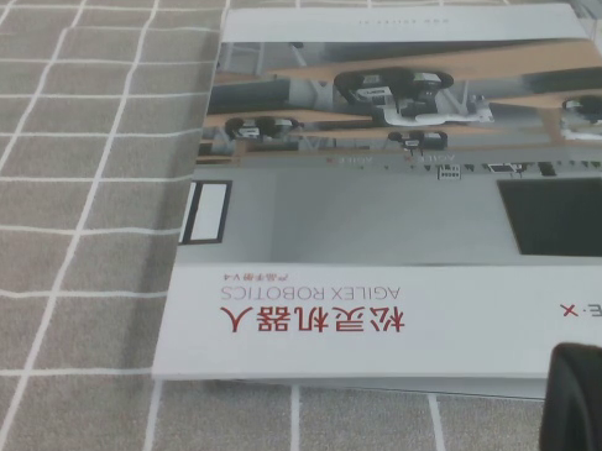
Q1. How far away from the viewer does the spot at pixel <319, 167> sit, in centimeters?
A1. 33.6 cm.

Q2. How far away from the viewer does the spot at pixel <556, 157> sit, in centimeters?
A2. 33.1 cm.

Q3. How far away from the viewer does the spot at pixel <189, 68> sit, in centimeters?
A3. 45.0 cm.

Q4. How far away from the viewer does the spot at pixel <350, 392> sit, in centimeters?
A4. 26.2 cm.

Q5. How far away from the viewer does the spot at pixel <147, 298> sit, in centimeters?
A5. 30.5 cm.

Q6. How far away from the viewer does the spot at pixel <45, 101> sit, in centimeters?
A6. 42.8 cm.

